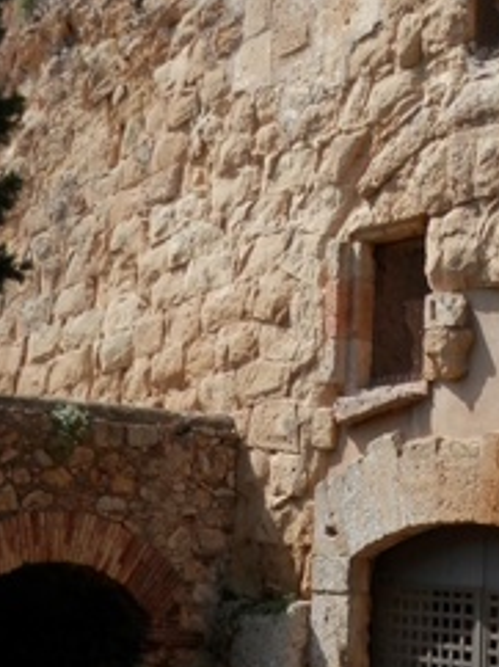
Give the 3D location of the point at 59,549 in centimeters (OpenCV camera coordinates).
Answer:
(-93, 106, 655)

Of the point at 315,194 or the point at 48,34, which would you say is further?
the point at 48,34

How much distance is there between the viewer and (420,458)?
5920 mm

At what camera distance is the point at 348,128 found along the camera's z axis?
266 inches

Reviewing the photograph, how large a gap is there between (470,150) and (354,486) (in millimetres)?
1725

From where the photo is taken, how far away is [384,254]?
21.9 ft

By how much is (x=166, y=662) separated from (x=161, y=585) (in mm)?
403

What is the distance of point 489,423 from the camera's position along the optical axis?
566 centimetres

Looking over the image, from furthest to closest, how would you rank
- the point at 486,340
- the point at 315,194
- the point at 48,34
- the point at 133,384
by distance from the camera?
the point at 48,34 > the point at 133,384 > the point at 315,194 > the point at 486,340

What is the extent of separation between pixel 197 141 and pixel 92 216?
141 cm

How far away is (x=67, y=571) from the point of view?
23.6 ft

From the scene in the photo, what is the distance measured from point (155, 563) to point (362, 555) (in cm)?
118

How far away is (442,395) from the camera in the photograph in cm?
593

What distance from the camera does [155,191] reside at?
8504 millimetres

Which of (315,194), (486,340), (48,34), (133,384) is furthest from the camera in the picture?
(48,34)

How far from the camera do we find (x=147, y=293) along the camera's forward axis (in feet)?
27.5

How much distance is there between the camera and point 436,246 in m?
6.01

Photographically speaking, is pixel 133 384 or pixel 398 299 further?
pixel 133 384

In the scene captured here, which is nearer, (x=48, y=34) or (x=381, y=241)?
(x=381, y=241)

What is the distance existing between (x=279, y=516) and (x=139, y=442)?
83 centimetres

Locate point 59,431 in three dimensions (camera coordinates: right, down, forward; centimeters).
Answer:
(-94, 48, 660)

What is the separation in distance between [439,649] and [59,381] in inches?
163

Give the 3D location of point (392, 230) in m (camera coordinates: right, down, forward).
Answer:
(0.71, -0.52, 6.43)
